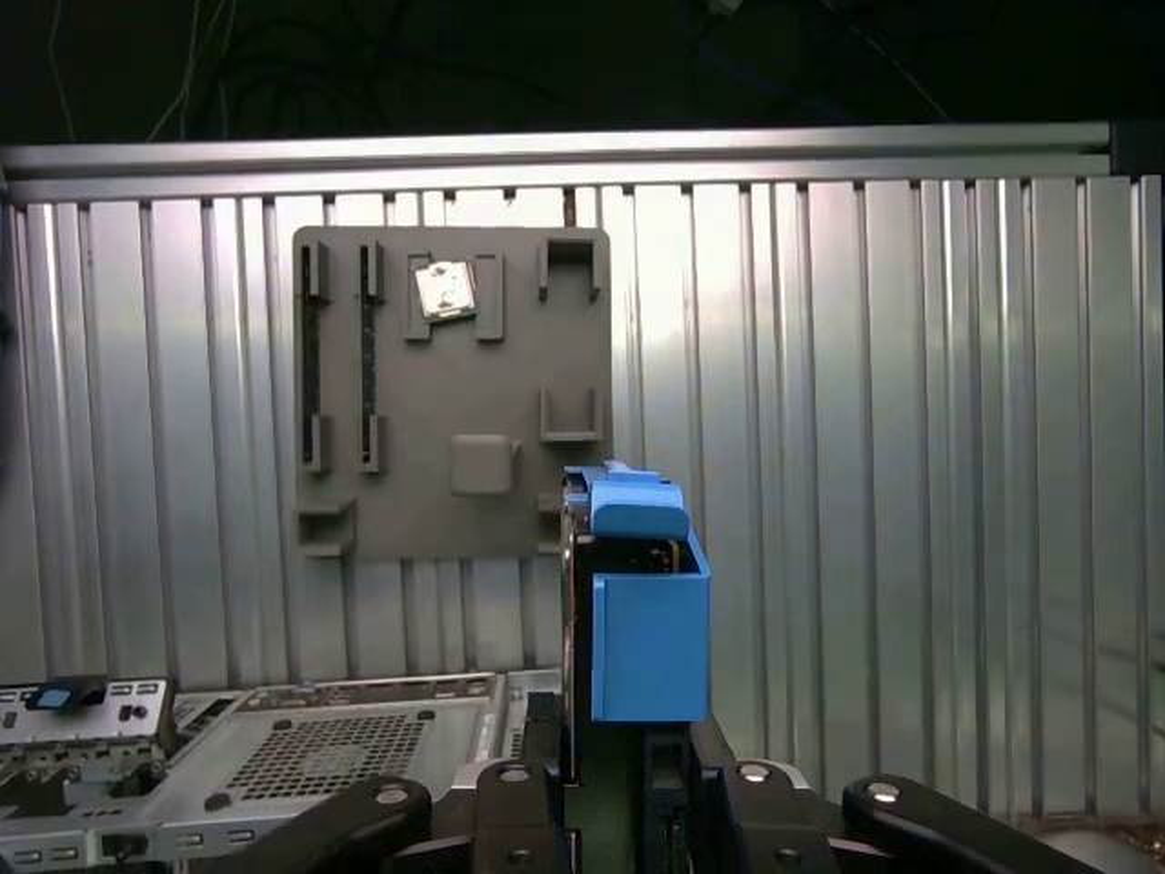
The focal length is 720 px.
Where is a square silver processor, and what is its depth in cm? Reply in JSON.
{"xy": [446, 281], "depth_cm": 46.0}
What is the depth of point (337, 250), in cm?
46.5
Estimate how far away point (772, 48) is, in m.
1.327
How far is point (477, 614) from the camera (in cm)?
48.8
